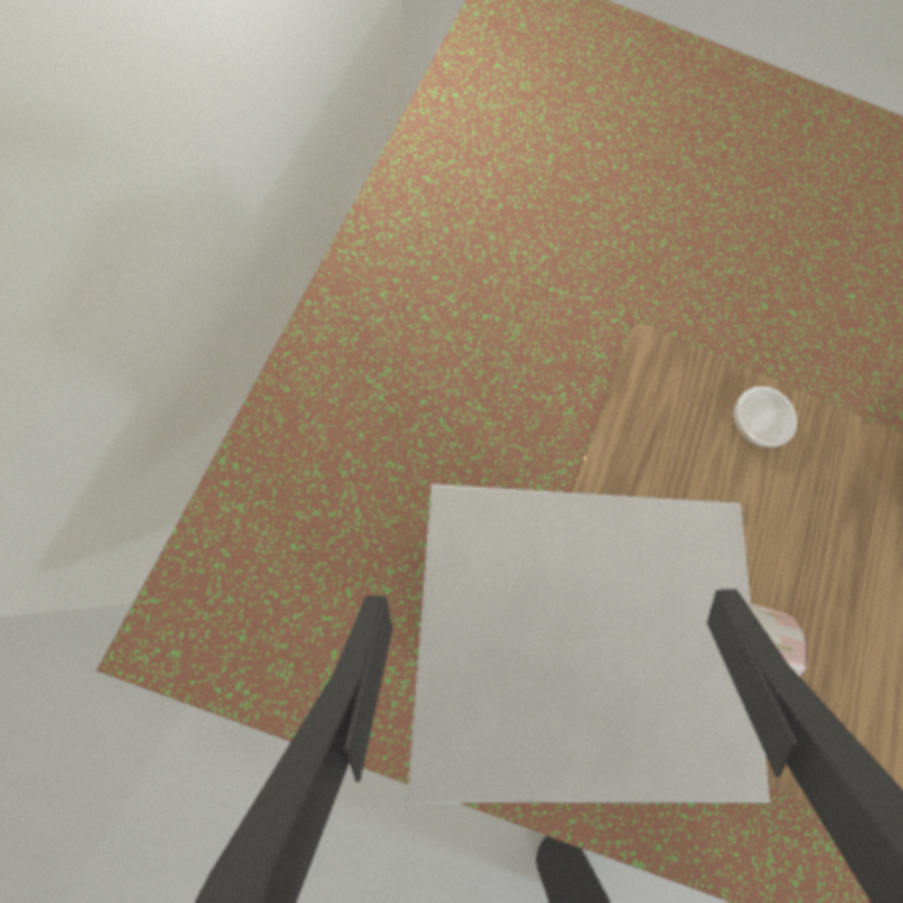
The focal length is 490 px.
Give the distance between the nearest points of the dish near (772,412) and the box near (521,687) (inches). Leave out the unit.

6.9

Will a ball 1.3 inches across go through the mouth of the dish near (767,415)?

yes

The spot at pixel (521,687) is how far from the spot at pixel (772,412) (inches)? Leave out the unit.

15.3

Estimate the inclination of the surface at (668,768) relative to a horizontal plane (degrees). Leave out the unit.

0

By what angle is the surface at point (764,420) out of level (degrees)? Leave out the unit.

0

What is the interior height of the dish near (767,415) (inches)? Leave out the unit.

0.4

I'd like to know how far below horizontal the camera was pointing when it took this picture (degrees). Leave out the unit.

76

